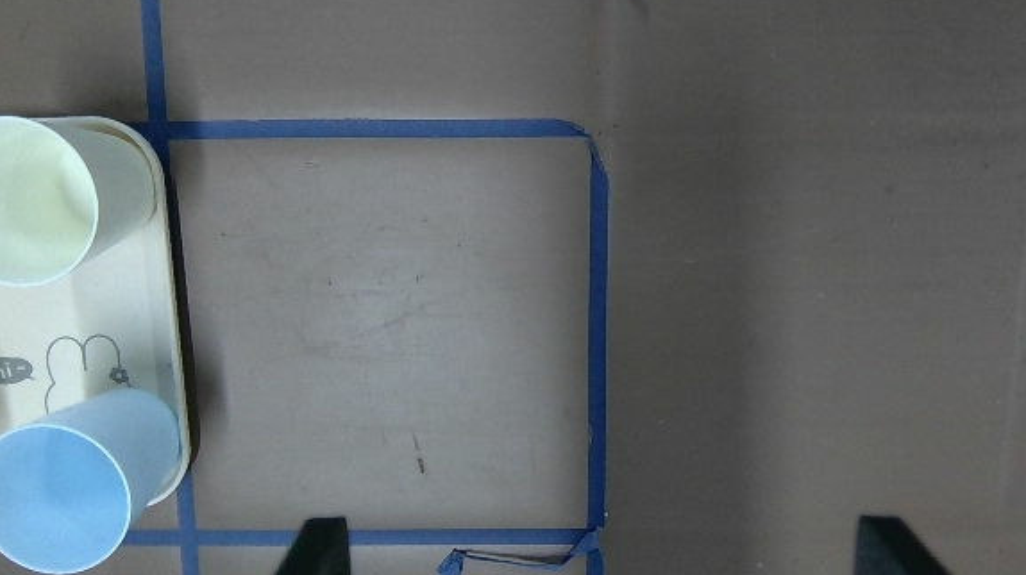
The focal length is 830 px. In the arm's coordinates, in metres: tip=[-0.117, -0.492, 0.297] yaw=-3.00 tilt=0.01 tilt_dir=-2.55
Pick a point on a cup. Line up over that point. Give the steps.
Cup: pixel (67, 481)
Where the gripper would land: (568, 278)
Gap right in the picture ≈ -0.275 m
Gap up in the picture ≈ -0.103 m
Picture right, in the arm's axes = (cos(yaw), sin(yaw)) = (cos(-3.00), sin(-3.00)) = (-0.990, -0.141)
Picture up, in the arm's axes = (-sin(yaw), cos(yaw)) = (0.141, -0.990)
Move = gap right × picture right + gap up × picture up = -0.275 × (-0.990, -0.141) + (-0.103) × (0.141, -0.990) = (0.258, 0.141) m
New position = tip + move = (-0.117, -0.492) + (0.258, 0.141) = (0.141, -0.351) m
Length of the move = √(0.258² + 0.141²) = 0.294 m
Lined up before moving (within 0.02 m)? 0.294 ≥ 0.02, so no
